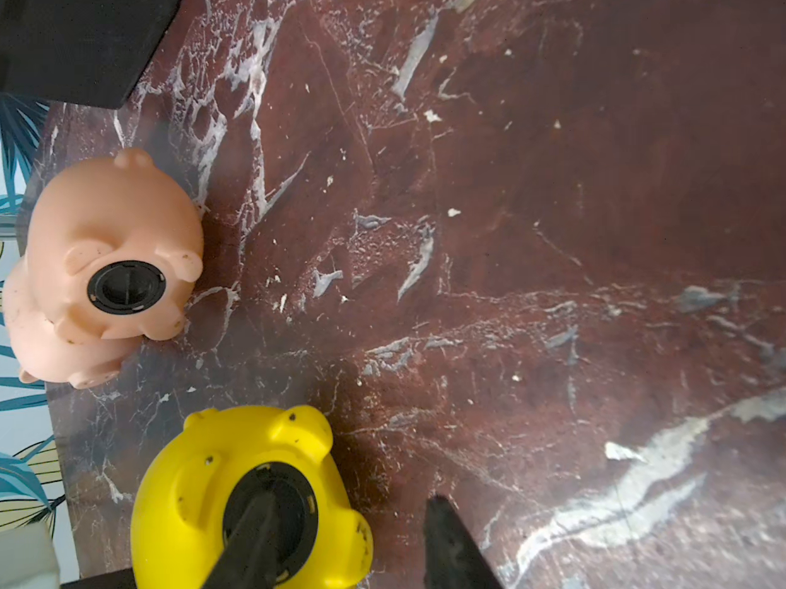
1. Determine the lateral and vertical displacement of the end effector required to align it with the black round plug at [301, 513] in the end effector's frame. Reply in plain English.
The sideways and vertical offset from the gripper's axis to the black round plug at [301, 513] is 2.0 centimetres left and 7.5 centimetres down.
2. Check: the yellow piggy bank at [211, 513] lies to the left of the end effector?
yes
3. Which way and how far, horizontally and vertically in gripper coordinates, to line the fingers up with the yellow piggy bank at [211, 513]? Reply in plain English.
The in-plane displacement from the gripper axis to the yellow piggy bank at [211, 513] amounts to 5.5 centimetres left and 6.8 centimetres down.
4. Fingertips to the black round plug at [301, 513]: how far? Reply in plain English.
About 9.5 centimetres from the black round plug at [301, 513].
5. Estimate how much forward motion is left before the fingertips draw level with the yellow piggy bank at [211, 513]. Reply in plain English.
5.0 centimetres from the fingertips.
